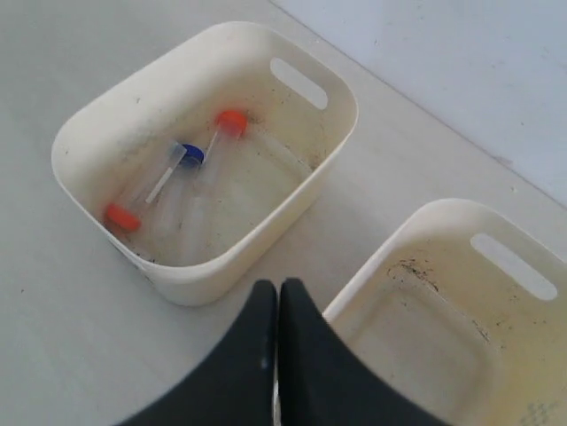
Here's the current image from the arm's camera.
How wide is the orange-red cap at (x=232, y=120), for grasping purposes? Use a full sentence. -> The width of the orange-red cap at (x=232, y=120) is 3.8 cm.
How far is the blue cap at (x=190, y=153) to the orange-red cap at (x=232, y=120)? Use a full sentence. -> The real-world distance between the blue cap at (x=190, y=153) and the orange-red cap at (x=232, y=120) is approximately 7.3 cm.
